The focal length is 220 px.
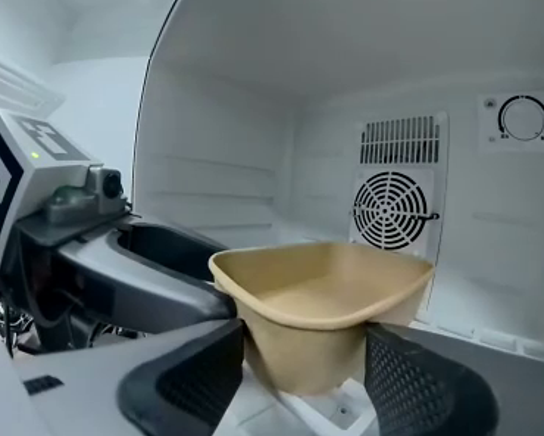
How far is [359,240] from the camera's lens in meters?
0.239

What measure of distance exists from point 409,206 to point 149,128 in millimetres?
288

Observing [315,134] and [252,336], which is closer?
[252,336]

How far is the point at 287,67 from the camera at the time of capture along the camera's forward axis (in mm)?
199

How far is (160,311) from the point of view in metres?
0.099

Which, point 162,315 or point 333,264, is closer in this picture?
point 162,315

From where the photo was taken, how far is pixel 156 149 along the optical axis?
9.36 inches

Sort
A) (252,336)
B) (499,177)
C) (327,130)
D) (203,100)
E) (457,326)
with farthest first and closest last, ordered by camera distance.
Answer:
(327,130) → (203,100) → (457,326) → (499,177) → (252,336)

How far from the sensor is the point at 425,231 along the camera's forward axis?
0.593ft

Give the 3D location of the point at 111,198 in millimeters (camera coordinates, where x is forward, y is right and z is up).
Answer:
(159, -127, 16)

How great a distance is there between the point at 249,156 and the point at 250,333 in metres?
0.251

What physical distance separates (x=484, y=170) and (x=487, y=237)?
0.060 meters

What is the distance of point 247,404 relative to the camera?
0.235m

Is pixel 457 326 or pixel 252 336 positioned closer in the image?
pixel 252 336

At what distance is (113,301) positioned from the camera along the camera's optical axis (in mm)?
97

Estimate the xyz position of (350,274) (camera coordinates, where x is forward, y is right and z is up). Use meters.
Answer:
(0.165, 0.061, -0.045)

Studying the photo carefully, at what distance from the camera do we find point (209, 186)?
28.0 centimetres

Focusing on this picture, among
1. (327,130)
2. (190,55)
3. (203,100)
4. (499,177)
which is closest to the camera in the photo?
(499,177)

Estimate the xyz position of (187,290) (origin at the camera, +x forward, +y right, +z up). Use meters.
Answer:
(0.106, -0.042, -0.036)

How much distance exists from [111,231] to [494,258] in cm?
30.1

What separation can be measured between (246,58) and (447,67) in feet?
0.618

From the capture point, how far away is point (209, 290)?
110mm

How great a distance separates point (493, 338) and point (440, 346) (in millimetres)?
172
